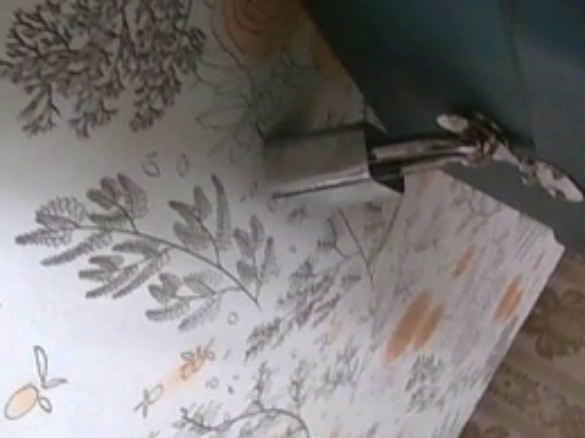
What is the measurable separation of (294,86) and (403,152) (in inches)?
1.21

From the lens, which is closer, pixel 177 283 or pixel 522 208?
pixel 177 283

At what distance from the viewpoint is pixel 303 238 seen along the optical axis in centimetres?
26.2

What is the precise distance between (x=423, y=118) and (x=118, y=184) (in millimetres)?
87

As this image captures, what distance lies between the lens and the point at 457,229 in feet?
1.333

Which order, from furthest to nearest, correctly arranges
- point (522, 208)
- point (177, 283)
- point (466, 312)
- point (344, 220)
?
point (466, 312) > point (344, 220) > point (522, 208) > point (177, 283)

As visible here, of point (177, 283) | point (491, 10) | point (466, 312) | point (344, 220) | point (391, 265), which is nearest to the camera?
point (491, 10)

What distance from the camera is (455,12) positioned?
145 mm

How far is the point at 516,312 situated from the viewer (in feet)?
2.189

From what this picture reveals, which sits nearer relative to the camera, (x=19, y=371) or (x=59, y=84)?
(x=59, y=84)

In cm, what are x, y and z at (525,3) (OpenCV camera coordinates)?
(3.5, -3.2, 12.8)

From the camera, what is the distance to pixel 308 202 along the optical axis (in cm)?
25.2

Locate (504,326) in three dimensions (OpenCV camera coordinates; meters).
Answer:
(0.161, 0.081, 0.655)

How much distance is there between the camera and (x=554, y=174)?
0.191m

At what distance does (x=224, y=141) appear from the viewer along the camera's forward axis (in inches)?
7.82

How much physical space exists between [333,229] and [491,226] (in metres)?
0.207

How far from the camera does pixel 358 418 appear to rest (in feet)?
1.377

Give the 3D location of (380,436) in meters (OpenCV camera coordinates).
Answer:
(0.049, 0.119, 0.483)

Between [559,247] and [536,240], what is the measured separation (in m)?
0.125

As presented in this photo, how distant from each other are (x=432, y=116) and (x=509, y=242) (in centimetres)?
32.5

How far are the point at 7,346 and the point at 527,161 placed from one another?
116 millimetres

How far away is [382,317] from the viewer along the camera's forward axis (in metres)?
0.373

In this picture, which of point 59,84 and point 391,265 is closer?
point 59,84
